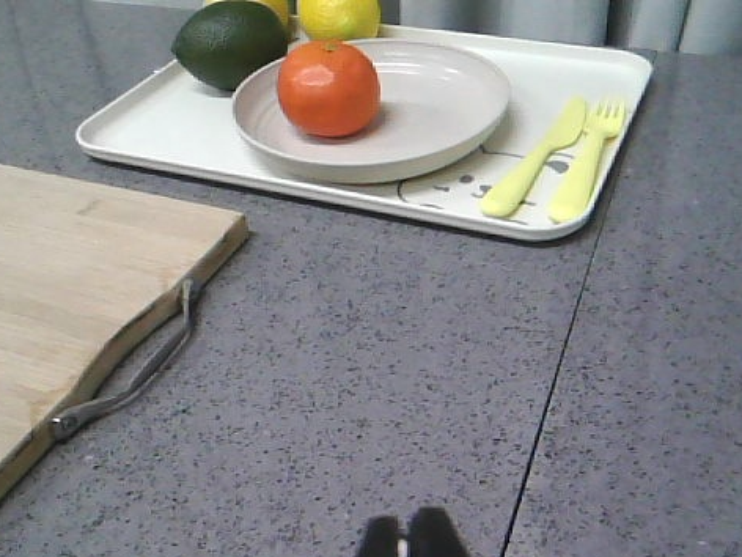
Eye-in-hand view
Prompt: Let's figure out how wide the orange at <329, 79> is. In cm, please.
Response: 6.9cm

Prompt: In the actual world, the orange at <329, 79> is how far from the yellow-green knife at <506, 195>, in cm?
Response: 14.4cm

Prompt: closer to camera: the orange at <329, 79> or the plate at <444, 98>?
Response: the orange

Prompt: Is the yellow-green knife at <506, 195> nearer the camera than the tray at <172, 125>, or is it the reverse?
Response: the yellow-green knife

